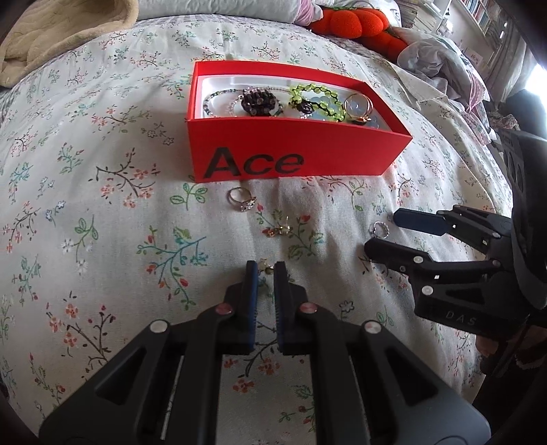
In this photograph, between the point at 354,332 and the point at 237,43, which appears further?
the point at 237,43

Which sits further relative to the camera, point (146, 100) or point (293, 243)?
point (146, 100)

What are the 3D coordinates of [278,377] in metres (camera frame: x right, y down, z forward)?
(0.008, 0.091, 0.093)

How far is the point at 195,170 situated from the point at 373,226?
5.65 inches

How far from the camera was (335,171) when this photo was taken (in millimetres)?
171

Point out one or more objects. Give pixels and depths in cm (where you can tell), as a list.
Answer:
- silver beaded ring (381, 229)
- orange plush (355, 23)
- stone ring (242, 200)
- small gold earring (266, 266): 13.1 cm

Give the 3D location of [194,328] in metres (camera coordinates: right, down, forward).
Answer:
(-0.025, 0.040, 0.064)

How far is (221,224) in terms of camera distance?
5.42 inches

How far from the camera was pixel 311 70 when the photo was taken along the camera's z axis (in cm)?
16.4

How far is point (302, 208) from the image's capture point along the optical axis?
0.150m

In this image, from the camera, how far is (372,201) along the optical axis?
168mm

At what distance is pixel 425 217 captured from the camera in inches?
5.71

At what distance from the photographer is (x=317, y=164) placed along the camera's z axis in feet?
0.516

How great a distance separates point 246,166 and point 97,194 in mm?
113

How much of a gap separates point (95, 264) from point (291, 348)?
126 millimetres

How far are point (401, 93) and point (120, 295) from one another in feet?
2.083

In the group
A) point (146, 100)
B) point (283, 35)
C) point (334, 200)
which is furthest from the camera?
point (283, 35)

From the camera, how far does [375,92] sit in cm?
16.9
